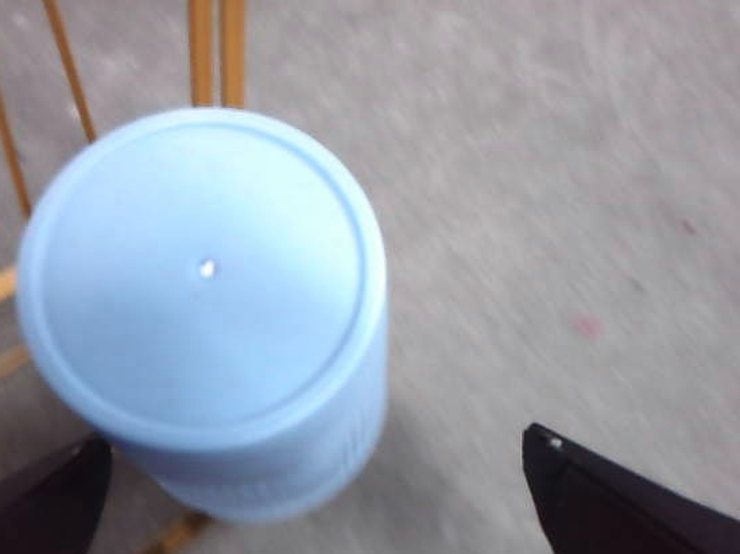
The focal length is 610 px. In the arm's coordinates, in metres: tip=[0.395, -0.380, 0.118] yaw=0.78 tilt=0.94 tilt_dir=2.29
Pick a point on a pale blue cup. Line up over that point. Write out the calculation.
Pale blue cup: pixel (202, 268)
Going straight down, the gripper lands at: (318, 447)
Error right in the picture ≈ -0.023 m
Error up in the picture ≈ 0.014 m
Picture right, in the arm's axes = (cos(yaw), sin(yaw)) = (cos(0.78), sin(0.78)) = (0.711, 0.703)
Picture up, in the arm's axes = (-sin(yaw), cos(yaw)) = (-0.703, 0.711)
Move = error right × picture right + error up × picture up = -0.023 × (0.711, 0.703) + 0.014 × (-0.703, 0.711) = (-0.026, -0.006) m
Target = tip + move = (0.395, -0.380) + (-0.026, -0.006) = (0.369, -0.386) m
Distance to move = √((-0.026)² + (-0.006)²) = 0.027 m
Already lined up (within 0.02 m)? 0.027 ≥ 0.02, so no
